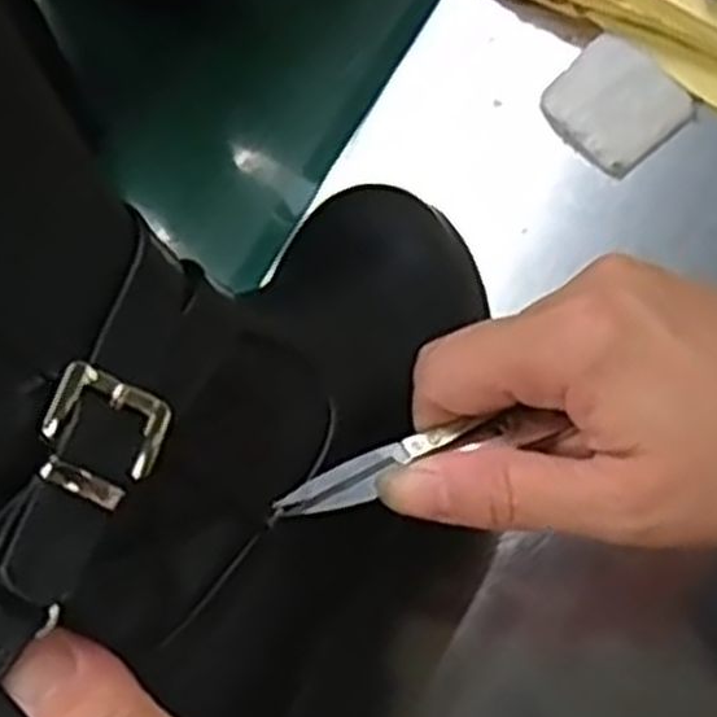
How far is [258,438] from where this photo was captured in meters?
0.261

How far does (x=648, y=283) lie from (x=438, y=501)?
0.076m

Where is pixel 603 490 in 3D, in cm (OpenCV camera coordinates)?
(5.8, 3.1, 23.5)

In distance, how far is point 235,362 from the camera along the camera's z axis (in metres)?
0.260

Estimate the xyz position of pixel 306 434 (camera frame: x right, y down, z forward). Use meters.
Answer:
(-0.013, 0.021, 0.270)

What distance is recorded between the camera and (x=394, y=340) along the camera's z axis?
303 millimetres

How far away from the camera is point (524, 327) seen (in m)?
0.247

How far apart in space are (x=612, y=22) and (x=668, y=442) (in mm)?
252

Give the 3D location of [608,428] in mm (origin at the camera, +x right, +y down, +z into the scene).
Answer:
(60, 17, 237)

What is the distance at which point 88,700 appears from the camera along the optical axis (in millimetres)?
209

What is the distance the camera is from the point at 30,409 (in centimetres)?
21.7

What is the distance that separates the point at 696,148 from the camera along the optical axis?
0.408 meters

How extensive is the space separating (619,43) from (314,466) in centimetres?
25.0

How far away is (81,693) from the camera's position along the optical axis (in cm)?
20.9

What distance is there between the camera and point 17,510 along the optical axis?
207 mm
